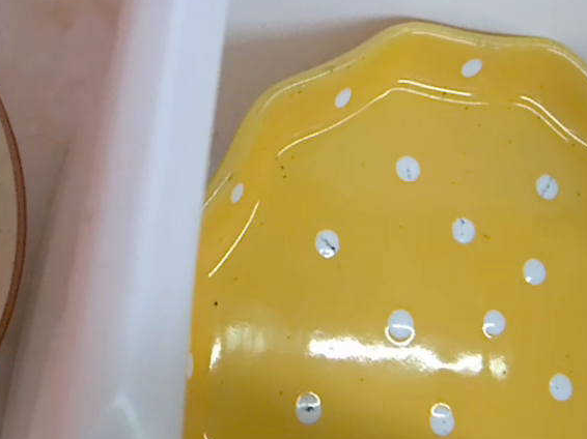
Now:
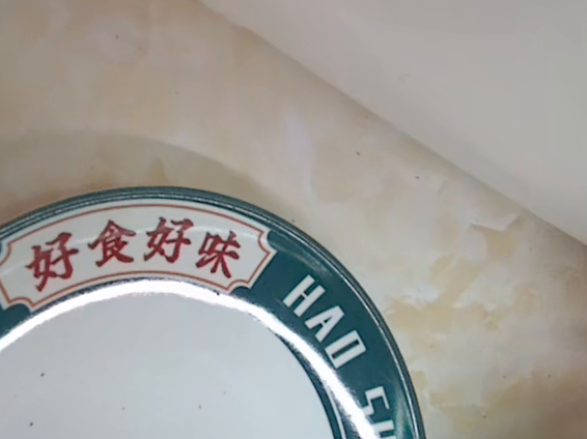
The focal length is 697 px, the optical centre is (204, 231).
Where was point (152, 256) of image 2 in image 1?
out of view
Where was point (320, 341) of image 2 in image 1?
out of view
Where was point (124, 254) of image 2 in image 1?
out of view
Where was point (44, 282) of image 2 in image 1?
out of view
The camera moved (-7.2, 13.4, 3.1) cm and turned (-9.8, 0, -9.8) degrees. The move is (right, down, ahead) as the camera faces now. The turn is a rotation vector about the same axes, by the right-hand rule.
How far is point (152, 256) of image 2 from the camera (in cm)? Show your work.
In image 1: out of view, so can't triangulate
Estimated depth ≈ 18.8 cm
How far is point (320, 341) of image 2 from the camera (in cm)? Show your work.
In image 1: out of view, so can't triangulate
Estimated depth ≈ 21.0 cm
